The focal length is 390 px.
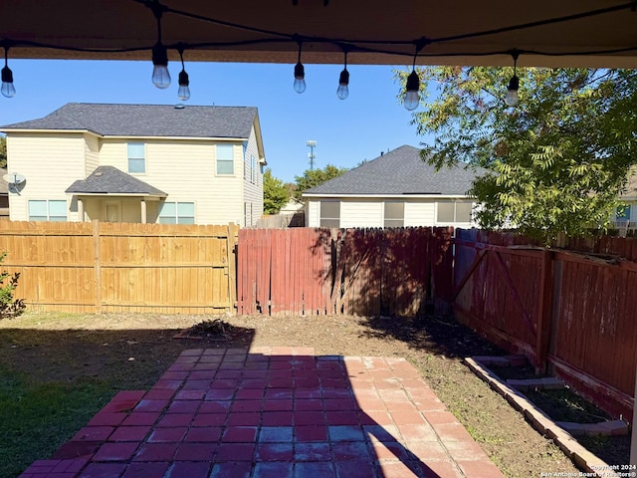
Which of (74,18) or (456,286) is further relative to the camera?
(456,286)

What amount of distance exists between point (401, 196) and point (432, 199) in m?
1.31

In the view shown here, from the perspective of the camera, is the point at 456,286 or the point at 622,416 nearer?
the point at 622,416

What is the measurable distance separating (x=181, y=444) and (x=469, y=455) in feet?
6.92

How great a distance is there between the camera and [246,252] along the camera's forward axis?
7.01 m

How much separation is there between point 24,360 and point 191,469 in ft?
11.8

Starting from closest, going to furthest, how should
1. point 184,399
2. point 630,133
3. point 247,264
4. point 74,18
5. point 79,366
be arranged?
1. point 74,18
2. point 630,133
3. point 184,399
4. point 79,366
5. point 247,264

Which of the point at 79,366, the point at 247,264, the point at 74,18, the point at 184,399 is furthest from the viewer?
the point at 247,264

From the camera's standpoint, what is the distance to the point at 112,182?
1461 cm

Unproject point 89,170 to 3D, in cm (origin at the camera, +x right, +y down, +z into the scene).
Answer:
(-877, -261, 1499)

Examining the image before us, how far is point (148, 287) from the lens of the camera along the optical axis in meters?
7.14

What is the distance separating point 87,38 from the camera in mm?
2600

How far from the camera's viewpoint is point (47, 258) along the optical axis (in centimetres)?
708

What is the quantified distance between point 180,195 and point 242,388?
13.1 metres

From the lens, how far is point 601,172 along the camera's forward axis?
3336 millimetres

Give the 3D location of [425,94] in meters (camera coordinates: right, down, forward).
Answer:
(1.71, -2.32, 6.28)

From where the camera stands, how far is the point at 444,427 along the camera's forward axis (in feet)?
10.5

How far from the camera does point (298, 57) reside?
8.89ft

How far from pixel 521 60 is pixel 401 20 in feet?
3.22

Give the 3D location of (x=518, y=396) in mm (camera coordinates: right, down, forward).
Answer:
(1906, 1507, 3746)

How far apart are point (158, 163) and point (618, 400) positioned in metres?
15.8

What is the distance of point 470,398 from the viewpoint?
151 inches

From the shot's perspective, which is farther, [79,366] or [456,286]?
[456,286]
